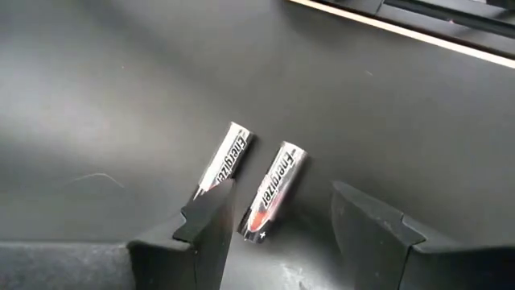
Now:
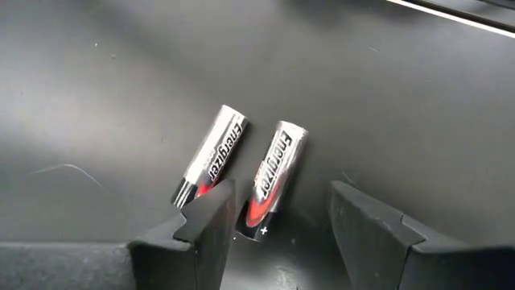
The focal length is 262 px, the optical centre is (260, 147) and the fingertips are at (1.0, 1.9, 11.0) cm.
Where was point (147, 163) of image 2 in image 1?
[166, 172]
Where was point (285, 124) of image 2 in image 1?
[287, 145]
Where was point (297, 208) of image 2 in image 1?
[297, 215]
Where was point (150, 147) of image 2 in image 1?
[170, 160]
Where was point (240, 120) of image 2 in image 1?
[245, 134]
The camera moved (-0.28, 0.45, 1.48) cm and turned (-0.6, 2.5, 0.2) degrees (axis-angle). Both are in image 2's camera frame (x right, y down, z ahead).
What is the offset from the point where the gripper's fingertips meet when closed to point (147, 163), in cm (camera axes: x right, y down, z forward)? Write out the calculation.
Same point in image 1: (166, 172)
Lens distortion: small
Without the rotation = (166, 172) rotated by (0.6, -2.5, -0.2) degrees = (153, 170)
Parallax in y = 170 - 163 = 7 px, too small to triangulate
Depth by eye ~ 12.1 cm
Right of the camera = (x - centre x) * depth / focal length = (147 - 260) * 12.1 / 262 = -5.2 cm
Down from the camera = (y - centre y) * depth / focal length = (163 - 147) * 12.1 / 262 = 0.7 cm
Offset = (right, down, depth) - fingertips = (-5.2, 0.7, 12.1) - (1.0, 1.9, 11.0) = (-6.2, -1.2, 1.1) cm
Would closing now pinch that exact spot? no
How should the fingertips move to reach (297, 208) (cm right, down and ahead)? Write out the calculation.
Same point in image 1: (297, 215)
Lens distortion: small
Without the rotation = (297, 215) rotated by (0.6, -2.5, -0.2) degrees = (286, 212)
Parallax in x = 286 - 297 = -11 px
Pixels from centre = 286 - 260 = 26 px
Depth = (focal length * move right - pixels from centre * move ahead) / parallax = (262 * (-0.28) - 26 * 1.48) / (-11) = (-73.36 - 38.48) / (-11) = -111.84 / (-11) = 10.2 cm
Right of the camera = (x - centre x) * depth / focal length = (297 - 260) * 10.2 / 262 = 1.4 cm
Down from the camera = (y - centre y) * depth / focal length = (208 - 147) * 10.2 / 262 = 2.4 cm
Offset = (right, down, depth) - fingertips = (1.4, 2.4, 10.2) - (1.0, 1.9, 11.0) = (0.4, 0.5, -0.8) cm
Would closing now pinch that exact spot? yes
